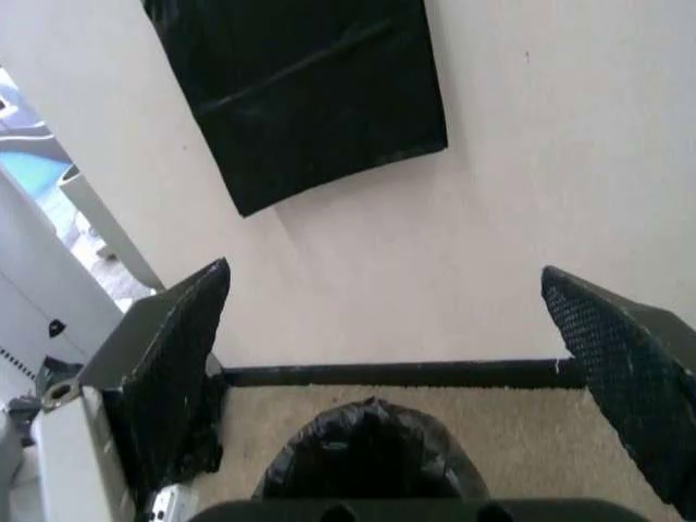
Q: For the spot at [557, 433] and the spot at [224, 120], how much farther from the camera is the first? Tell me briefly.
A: That's about 11.3 centimeters.
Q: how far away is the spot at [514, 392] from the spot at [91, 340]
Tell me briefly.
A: It's about 126.6 centimeters.
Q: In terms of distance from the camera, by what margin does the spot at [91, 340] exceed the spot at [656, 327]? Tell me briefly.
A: The gap is 108.3 centimeters.
